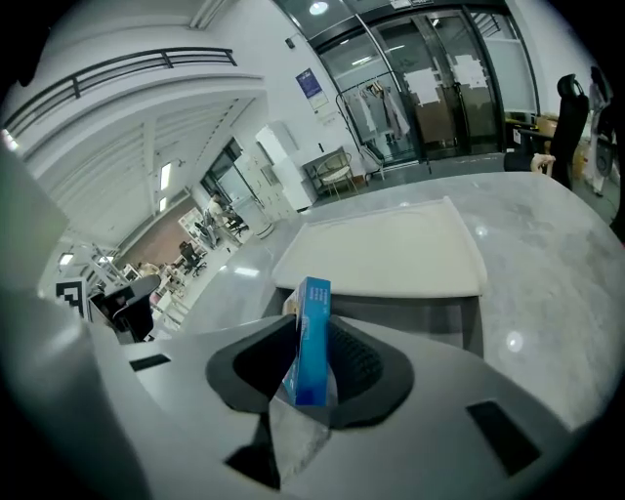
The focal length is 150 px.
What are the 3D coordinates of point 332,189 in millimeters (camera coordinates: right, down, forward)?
(347, -1041, 2619)

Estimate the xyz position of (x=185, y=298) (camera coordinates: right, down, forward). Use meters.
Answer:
(-3.375, 1.364, 3.060)

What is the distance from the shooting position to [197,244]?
16.031 feet

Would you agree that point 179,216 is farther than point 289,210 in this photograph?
Yes

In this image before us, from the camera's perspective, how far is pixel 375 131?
1.730 meters

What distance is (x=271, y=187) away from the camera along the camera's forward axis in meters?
2.755

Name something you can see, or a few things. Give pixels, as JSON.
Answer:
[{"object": "bandage box", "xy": [312, 337]}]

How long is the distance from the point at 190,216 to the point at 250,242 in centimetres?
598.1

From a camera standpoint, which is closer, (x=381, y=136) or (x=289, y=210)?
(x=381, y=136)

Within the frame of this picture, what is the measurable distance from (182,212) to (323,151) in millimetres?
5395

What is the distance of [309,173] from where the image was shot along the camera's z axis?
2.424m

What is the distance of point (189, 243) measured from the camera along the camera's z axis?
3.868 metres

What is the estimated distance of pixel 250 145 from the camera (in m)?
2.635

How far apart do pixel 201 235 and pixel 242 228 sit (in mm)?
1596

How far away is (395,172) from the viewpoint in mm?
2107

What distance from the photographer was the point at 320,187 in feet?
8.726

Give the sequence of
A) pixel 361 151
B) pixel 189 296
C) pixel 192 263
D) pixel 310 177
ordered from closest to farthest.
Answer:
pixel 361 151, pixel 310 177, pixel 189 296, pixel 192 263

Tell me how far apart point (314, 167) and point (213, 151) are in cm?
291.5
